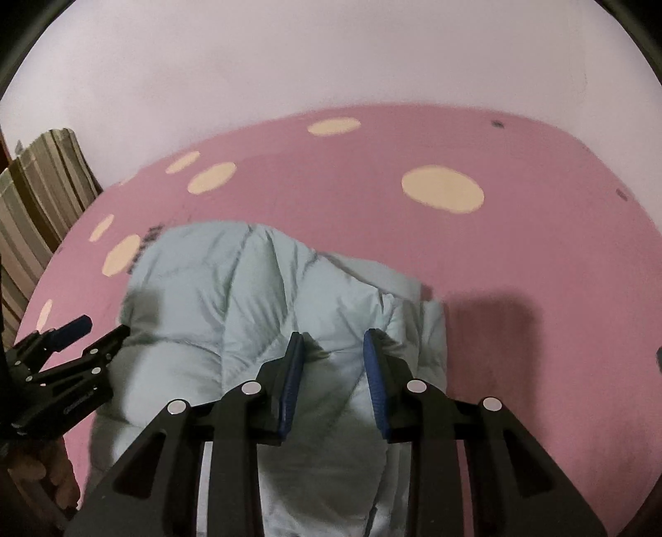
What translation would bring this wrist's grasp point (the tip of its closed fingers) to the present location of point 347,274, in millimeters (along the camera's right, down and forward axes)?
(6, -40, 10)

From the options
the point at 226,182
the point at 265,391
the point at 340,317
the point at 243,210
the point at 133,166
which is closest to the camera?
the point at 265,391

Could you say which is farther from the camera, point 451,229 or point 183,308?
point 451,229

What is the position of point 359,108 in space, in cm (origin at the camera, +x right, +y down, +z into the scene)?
(6.3, -41.9, 51.0)

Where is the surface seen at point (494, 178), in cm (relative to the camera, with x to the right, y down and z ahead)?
(22.7, -14.7, 28.6)

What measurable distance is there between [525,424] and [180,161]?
797 millimetres

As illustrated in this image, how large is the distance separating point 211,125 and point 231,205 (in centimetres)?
47.4

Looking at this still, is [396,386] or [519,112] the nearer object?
[396,386]

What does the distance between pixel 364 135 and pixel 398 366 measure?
0.430 m

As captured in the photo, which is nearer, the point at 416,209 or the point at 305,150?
the point at 416,209

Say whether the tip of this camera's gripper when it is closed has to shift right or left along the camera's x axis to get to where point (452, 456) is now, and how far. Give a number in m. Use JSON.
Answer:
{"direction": "right", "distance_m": 0.028}

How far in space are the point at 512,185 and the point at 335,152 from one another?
27.6 cm

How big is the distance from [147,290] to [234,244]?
0.280 feet

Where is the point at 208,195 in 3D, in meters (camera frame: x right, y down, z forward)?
(-0.208, -0.145, 0.373)

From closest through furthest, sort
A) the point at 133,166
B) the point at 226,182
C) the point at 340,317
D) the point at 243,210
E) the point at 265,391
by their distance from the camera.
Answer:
the point at 265,391, the point at 340,317, the point at 243,210, the point at 226,182, the point at 133,166

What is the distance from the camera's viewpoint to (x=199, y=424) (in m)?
0.062

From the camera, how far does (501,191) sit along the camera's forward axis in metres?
0.267

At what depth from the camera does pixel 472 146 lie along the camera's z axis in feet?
1.133

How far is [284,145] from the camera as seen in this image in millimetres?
431

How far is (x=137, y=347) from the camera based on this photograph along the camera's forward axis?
0.140 meters

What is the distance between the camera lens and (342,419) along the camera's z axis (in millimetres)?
99

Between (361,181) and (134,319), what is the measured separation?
29.7 cm

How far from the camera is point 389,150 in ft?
1.170

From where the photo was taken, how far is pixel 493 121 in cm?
41.8

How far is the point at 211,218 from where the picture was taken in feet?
1.075

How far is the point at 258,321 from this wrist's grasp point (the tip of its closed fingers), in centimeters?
4.4

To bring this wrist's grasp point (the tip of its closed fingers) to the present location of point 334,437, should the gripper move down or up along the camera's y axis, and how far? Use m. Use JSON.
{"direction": "down", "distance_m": 0.029}
